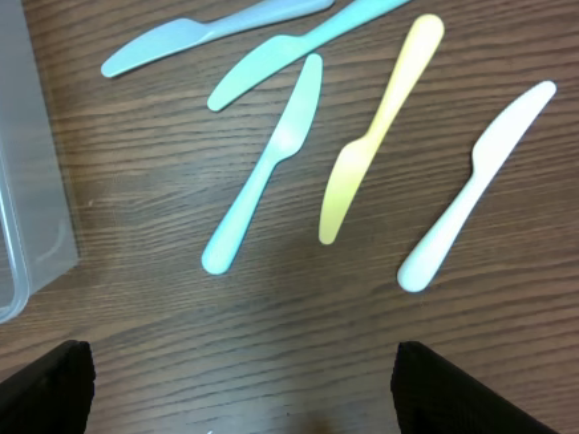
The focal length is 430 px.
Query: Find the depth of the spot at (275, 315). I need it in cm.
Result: 32.5 centimetres
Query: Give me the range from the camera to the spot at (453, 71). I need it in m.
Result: 0.315 metres
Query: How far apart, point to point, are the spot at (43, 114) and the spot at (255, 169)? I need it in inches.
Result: 6.3 inches
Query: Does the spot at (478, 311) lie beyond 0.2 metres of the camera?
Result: Yes
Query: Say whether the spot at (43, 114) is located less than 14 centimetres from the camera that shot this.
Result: No
